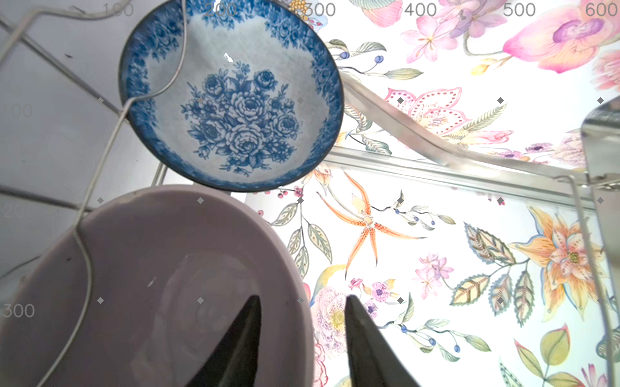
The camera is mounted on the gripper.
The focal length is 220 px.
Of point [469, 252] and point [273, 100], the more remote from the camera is point [469, 252].
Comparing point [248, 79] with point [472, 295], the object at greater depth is point [472, 295].
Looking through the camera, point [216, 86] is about 6 in away.
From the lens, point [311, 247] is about 19 in away.
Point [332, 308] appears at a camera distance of 18 in.
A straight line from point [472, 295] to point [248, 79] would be 22 in long.
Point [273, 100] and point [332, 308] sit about 17 in from each other.
